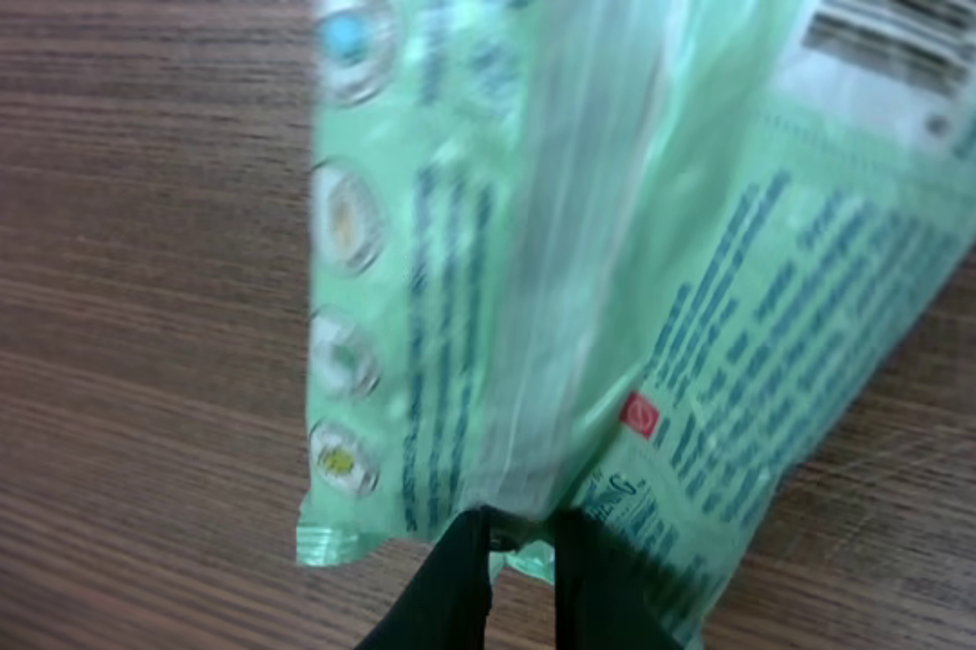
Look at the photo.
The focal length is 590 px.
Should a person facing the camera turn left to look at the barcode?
yes
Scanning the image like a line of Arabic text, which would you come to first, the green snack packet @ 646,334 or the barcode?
the barcode
